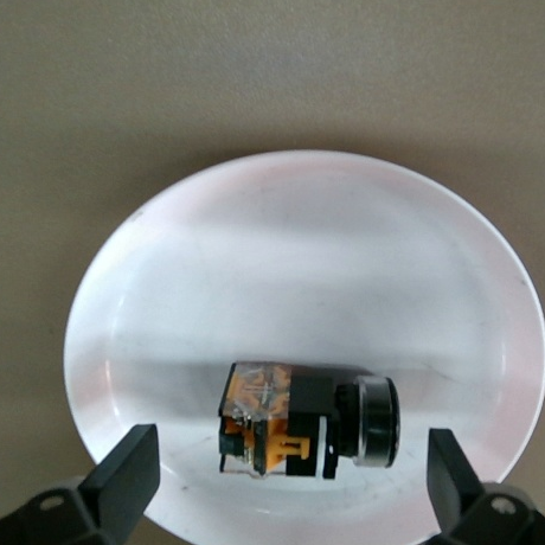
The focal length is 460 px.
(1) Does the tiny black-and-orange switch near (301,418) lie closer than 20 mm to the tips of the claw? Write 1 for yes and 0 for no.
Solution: 1
